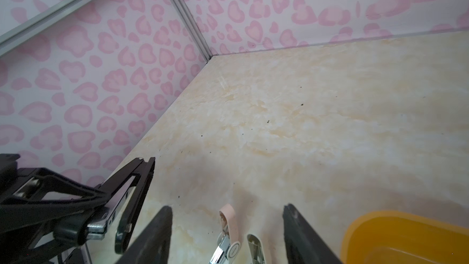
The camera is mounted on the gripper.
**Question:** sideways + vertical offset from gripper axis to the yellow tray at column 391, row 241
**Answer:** 0.181 m to the right, 0.116 m down.

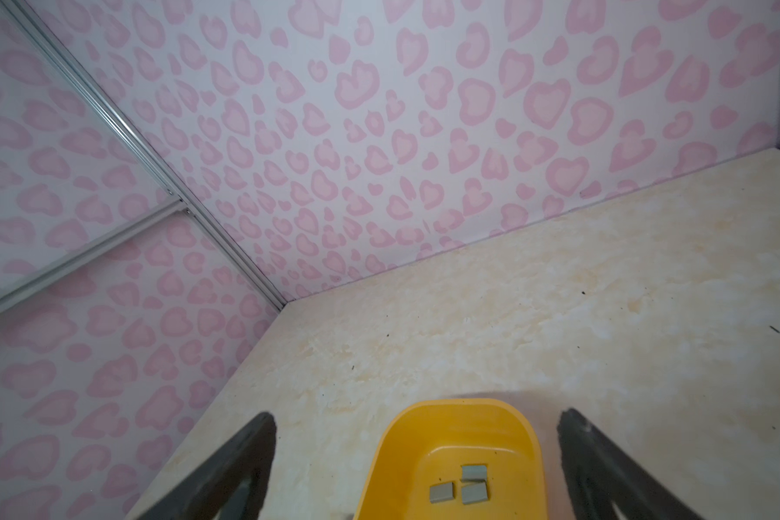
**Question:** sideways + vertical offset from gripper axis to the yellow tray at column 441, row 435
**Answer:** 0.032 m to the right, 0.223 m down.

